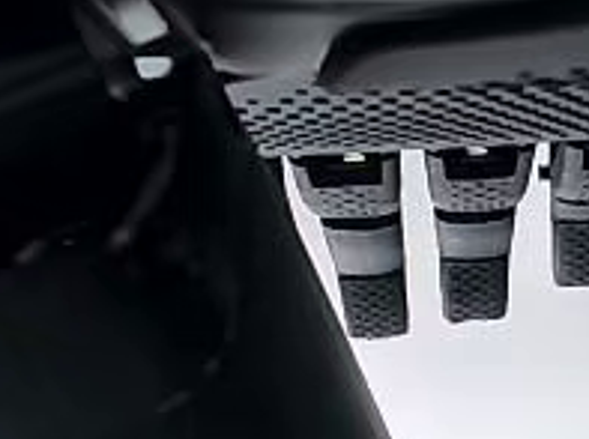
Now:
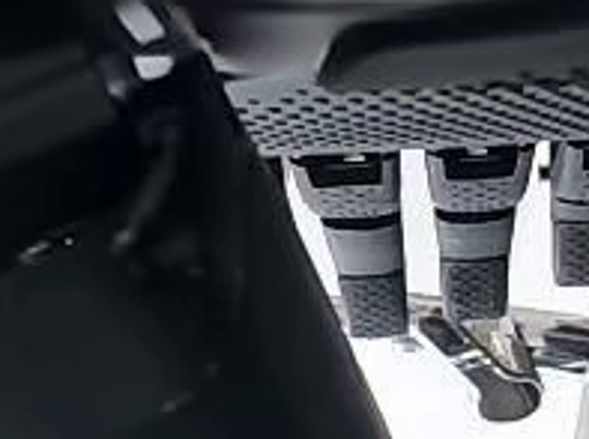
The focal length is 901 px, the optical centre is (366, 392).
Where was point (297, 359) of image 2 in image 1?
on the gripper
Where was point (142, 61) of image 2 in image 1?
on the gripper
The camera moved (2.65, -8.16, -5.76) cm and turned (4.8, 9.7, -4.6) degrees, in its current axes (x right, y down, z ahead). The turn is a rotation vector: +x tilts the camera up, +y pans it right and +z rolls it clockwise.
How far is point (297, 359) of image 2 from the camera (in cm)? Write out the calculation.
Same point in image 1: it moves with the camera, so can't triangulate
Estimated depth ~ 6.3 cm
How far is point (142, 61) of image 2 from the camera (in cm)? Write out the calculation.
Same point in image 1: it moves with the camera, so can't triangulate
Estimated depth ~ 5.9 cm
